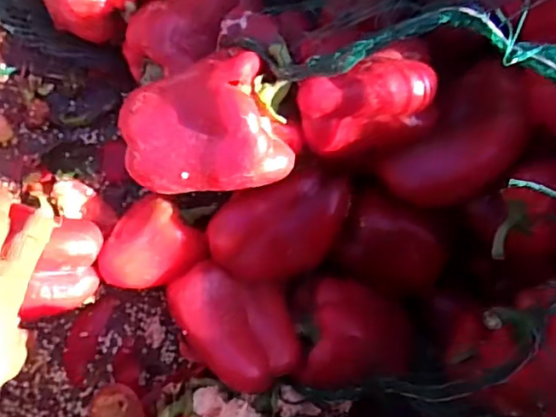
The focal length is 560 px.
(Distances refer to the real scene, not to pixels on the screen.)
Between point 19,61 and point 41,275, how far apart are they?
0.218m

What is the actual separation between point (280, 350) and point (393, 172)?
16.9cm

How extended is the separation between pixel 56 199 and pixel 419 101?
32.7cm

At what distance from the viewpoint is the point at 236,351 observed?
442 millimetres

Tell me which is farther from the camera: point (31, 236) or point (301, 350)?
point (301, 350)

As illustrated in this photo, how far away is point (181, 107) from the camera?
0.378m

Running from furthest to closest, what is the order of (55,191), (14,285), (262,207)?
(55,191), (262,207), (14,285)

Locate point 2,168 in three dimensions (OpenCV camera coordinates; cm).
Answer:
(-25.9, -3.8, 52.6)

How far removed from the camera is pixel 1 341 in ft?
1.196

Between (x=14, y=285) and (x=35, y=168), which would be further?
(x=35, y=168)

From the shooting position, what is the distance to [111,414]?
499 mm

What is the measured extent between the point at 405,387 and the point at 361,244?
11.9cm

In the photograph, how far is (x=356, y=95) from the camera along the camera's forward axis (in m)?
0.361

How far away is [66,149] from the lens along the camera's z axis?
52.8 centimetres

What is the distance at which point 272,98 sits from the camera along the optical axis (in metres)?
0.377

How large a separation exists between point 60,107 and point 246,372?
1.021ft

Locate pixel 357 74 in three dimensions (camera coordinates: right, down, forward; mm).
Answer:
(51, -86, 361)

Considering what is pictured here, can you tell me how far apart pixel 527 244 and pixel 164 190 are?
25.6 cm

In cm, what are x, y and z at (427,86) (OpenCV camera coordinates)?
(9.5, -7.8, 35.9)

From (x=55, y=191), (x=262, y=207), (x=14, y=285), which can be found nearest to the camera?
(x=14, y=285)

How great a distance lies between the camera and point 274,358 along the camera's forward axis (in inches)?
17.65

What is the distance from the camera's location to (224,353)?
0.441 meters

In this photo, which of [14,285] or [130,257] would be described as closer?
[14,285]
